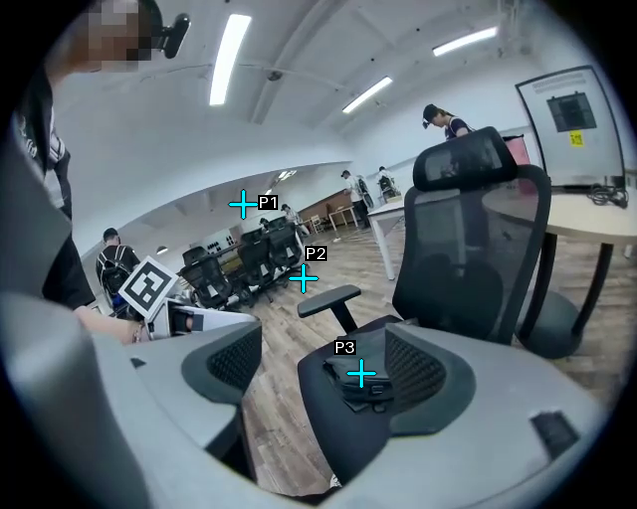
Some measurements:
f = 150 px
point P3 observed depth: 0.30 meters
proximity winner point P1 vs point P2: point P2
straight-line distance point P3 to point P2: 2.33 meters
